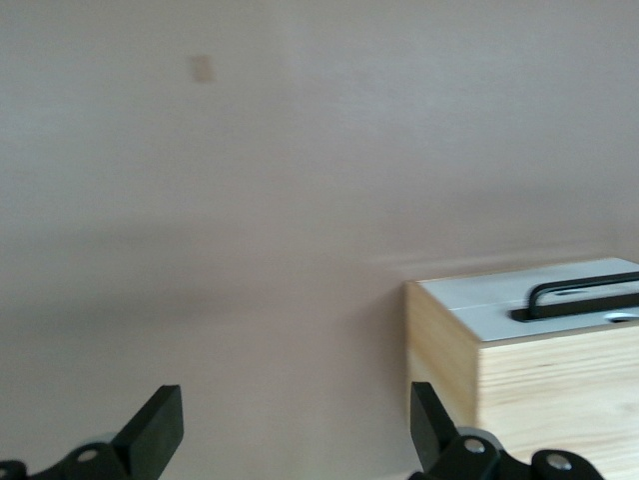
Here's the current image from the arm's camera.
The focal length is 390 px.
<question>Tell me the sideways distance I'd have to cover to line up with the handle. Roughly is fine. Write numbers in words.</question>
<answer>Twenty-six centimetres to the right</answer>
<question>I'd like the distance from the camera to the handle. Roughly is fine. Write numbers in words.</question>
<answer>Forty-two centimetres</answer>
